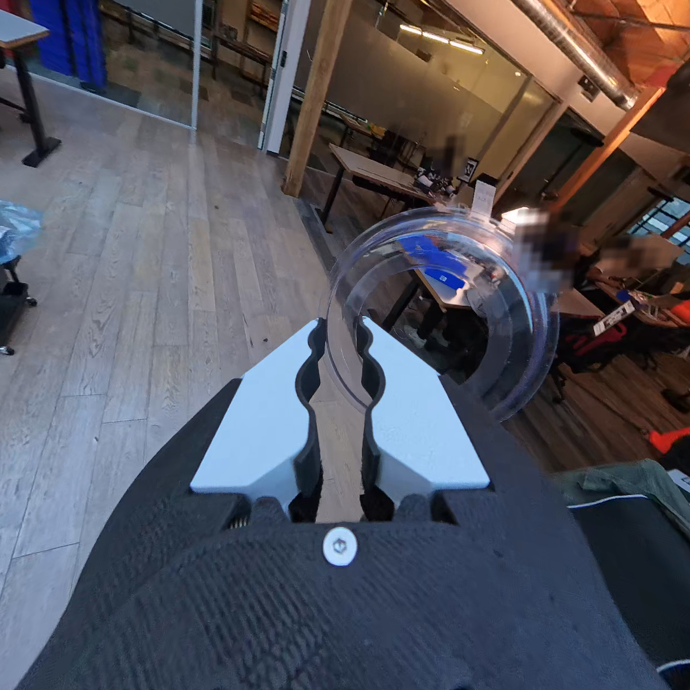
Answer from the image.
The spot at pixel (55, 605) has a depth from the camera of 0.900m.
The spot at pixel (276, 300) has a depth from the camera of 2.250m.
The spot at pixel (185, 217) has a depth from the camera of 2.521m.
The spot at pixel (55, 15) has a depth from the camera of 3.205m.
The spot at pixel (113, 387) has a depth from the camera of 1.379m.
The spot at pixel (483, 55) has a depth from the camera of 4.426m.
